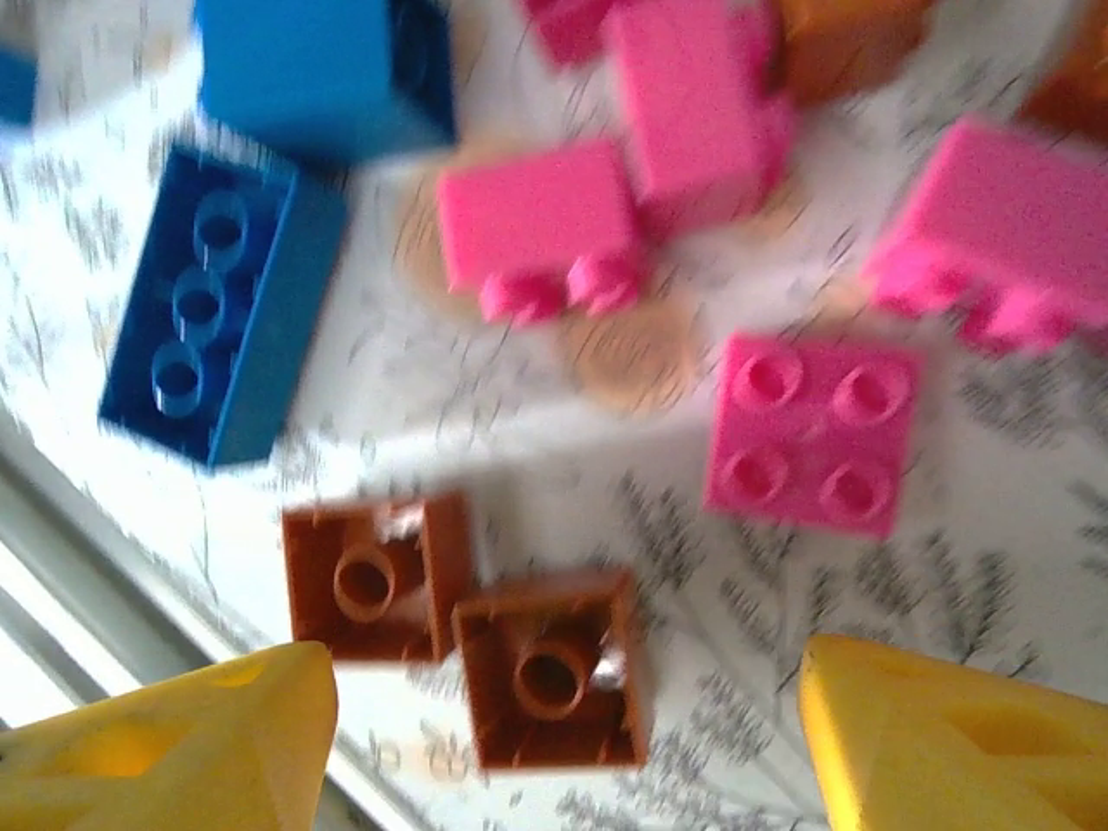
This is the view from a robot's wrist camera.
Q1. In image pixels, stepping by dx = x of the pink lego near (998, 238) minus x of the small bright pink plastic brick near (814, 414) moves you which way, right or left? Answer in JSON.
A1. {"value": "right"}

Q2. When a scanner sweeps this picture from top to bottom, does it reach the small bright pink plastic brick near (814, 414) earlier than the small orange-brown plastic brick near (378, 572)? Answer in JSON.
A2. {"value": "yes"}

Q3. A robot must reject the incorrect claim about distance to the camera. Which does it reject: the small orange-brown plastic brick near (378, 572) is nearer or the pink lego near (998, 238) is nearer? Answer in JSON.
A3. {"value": "the small orange-brown plastic brick is nearer"}

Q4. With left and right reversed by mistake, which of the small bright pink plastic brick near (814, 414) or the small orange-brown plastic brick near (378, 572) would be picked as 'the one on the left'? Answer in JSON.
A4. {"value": "the small bright pink plastic brick"}

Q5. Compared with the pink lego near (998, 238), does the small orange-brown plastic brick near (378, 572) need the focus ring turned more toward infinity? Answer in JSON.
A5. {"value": "yes"}

